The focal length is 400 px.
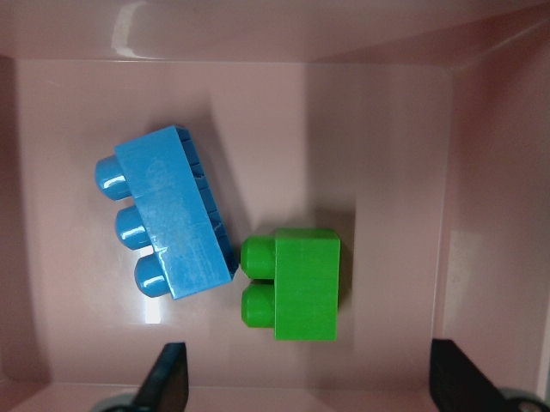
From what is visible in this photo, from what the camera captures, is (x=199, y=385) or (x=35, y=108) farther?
(x=199, y=385)

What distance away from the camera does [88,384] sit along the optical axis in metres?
0.283

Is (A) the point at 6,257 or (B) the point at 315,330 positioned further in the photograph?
(A) the point at 6,257

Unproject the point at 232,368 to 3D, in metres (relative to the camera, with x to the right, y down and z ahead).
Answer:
(-0.031, 0.115, 0.281)

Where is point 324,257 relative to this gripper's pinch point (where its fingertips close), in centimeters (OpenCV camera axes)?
(1.6, -2.7, 7.6)

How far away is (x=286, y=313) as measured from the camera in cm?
24.1

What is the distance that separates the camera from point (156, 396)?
0.365ft

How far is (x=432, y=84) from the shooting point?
0.253m

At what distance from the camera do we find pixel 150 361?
0.922 feet

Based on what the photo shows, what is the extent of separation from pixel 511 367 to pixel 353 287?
4.09 inches

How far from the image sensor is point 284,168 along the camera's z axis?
0.261 metres

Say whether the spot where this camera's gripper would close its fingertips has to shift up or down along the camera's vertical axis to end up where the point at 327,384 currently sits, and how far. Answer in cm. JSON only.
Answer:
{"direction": "down", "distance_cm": 6.9}

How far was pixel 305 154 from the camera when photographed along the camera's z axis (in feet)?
0.852

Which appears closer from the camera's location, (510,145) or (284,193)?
(510,145)

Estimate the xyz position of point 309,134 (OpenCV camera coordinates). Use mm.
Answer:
(21, -46, 258)

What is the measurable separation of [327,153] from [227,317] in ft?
0.430

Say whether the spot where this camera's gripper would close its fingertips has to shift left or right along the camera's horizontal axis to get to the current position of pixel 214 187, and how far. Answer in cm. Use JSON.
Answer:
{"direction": "left", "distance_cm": 5.3}

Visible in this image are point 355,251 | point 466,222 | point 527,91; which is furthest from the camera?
point 355,251

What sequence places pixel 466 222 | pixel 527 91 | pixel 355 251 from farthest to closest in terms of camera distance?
pixel 355 251 > pixel 466 222 > pixel 527 91

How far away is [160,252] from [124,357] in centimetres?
10.0

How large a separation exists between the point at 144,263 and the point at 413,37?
0.198 meters

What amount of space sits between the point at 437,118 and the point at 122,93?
7.96 inches

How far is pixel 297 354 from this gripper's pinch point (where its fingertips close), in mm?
128

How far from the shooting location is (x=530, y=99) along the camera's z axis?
183 millimetres

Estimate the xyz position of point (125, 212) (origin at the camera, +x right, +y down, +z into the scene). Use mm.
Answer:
(-91, 4, 241)

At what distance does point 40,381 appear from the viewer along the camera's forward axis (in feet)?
0.927

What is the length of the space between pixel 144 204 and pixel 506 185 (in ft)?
0.635
